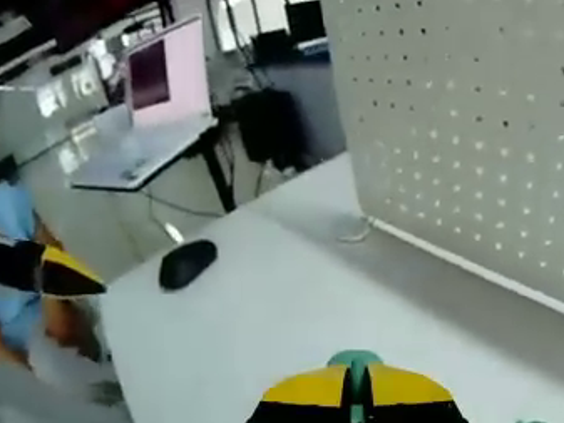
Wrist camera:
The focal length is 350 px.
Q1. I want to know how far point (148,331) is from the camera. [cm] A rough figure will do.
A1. 42 centimeters.

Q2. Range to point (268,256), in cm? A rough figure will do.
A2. 49 centimeters.

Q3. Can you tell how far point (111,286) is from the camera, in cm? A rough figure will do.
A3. 53 centimeters.

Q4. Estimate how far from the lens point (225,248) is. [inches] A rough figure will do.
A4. 21 inches.

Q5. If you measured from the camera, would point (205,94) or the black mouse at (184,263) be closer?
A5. The black mouse at (184,263).

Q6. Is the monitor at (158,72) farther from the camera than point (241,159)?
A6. No.

